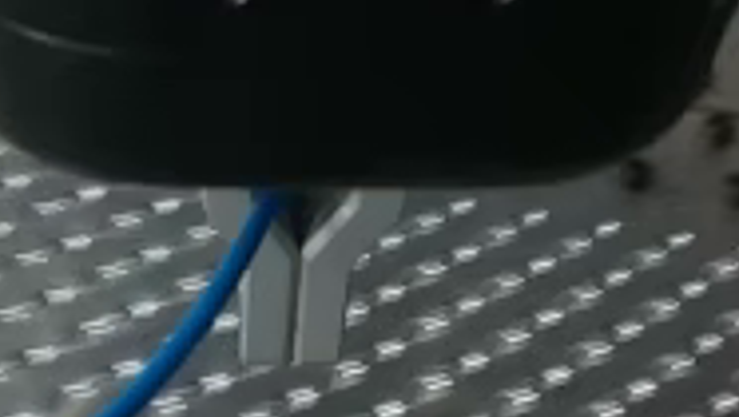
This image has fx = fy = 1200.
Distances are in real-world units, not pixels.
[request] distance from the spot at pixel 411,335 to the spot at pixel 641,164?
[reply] I'd say 10.6 cm.
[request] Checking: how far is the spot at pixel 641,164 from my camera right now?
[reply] 36.3 cm from the camera.
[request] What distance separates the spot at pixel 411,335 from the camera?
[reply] Around 29.4 cm.
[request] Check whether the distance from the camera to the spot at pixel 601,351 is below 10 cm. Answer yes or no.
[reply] No.
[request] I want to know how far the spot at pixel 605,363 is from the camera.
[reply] Roughly 29.9 cm from the viewpoint.
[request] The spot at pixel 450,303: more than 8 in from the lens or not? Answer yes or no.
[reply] Yes.
